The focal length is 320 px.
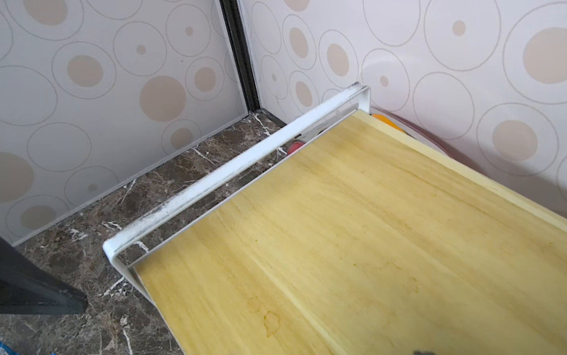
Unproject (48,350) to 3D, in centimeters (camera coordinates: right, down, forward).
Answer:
(-35.4, 24.9, 53.2)

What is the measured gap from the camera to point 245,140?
819 millimetres

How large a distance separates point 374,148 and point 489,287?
0.385 feet

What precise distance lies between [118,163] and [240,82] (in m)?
0.35

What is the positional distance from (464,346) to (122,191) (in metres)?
0.76

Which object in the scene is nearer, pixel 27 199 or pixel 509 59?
pixel 509 59

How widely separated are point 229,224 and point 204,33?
2.275 ft

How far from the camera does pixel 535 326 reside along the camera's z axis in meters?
0.13

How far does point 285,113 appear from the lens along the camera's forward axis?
86.4cm

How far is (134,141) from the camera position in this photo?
0.81m

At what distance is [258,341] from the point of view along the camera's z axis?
15.3cm

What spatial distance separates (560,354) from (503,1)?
35.1 cm

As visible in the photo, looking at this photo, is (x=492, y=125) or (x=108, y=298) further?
(x=108, y=298)

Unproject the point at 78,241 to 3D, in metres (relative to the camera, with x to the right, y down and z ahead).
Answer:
(-0.391, 0.117, 0.674)

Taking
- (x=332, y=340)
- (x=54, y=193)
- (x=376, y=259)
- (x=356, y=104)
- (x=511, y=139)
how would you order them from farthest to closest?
1. (x=54, y=193)
2. (x=511, y=139)
3. (x=356, y=104)
4. (x=376, y=259)
5. (x=332, y=340)

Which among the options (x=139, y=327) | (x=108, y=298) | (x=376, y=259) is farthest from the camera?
(x=108, y=298)

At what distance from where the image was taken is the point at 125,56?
71.8 cm

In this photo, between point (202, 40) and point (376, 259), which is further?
point (202, 40)

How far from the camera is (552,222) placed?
0.542 feet

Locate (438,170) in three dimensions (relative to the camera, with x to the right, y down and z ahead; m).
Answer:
(0.108, -0.004, 0.207)

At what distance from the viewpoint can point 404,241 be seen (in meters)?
0.17

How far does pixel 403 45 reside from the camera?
46.6 centimetres

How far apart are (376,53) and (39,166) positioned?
69.6 cm
